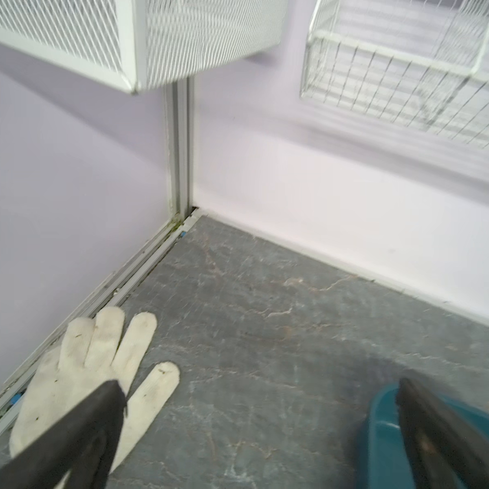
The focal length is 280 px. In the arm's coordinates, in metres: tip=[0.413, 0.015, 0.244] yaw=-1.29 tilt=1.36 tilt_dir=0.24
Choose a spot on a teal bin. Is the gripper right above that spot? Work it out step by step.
Teal bin: pixel (383, 464)
Spot straight below the gripper: below the picture
Offset right in the picture ≈ 0.176 m
Offset up in the picture ≈ 0.041 m
Picture right, in the arm's axes = (cos(yaw), sin(yaw)) = (cos(-1.29), sin(-1.29)) = (0.277, -0.961)
Picture up, in the arm's axes = (-sin(yaw), cos(yaw)) = (0.961, 0.277)
Move = offset right · picture right + offset up · picture up = 0.176 · (0.277, -0.961) + 0.041 · (0.961, 0.277) = (0.088, -0.158) m
Target = tip + move = (0.413, 0.015) + (0.088, -0.158) = (0.501, -0.143) m
Length of the move = √(0.088² + (-0.158)²) = 0.181 m
Lined up (within 0.02 m)? 0.181 ≥ 0.02, so no
